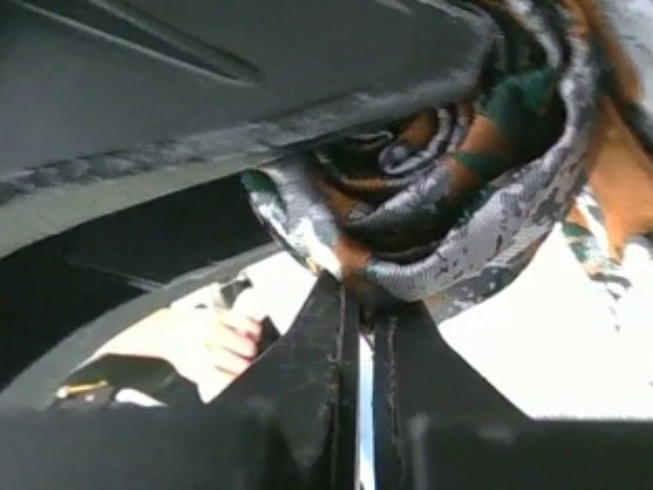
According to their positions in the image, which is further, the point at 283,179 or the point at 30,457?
the point at 283,179

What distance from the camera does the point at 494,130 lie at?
0.397ft

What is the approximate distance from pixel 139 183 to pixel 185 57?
19 mm

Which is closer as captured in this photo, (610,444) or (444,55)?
(610,444)

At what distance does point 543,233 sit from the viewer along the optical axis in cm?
12.9

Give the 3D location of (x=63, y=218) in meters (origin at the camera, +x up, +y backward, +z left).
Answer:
(0.004, -0.118, 0.037)

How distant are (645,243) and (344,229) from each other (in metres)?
0.05

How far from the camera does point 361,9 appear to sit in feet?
0.39

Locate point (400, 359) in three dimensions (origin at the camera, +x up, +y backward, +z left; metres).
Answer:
(-0.014, -0.100, -0.009)

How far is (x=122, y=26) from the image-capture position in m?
0.12

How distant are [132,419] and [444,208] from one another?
93 millimetres

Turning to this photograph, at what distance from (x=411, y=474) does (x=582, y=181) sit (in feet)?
0.32

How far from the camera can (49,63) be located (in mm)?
118

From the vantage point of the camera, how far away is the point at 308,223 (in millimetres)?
127

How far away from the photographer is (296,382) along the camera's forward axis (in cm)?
9.3

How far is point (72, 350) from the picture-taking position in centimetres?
16.7

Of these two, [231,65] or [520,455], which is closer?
[520,455]

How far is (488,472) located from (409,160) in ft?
0.32

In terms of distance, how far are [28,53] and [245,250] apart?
0.06 meters

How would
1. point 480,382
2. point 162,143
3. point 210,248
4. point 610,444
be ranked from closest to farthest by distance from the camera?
1. point 610,444
2. point 480,382
3. point 162,143
4. point 210,248

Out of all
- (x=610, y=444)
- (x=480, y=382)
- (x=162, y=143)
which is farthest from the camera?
(x=162, y=143)

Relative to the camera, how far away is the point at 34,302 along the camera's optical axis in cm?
16.3

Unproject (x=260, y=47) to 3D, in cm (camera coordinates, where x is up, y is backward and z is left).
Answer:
(2.9, -11.9, 0.9)
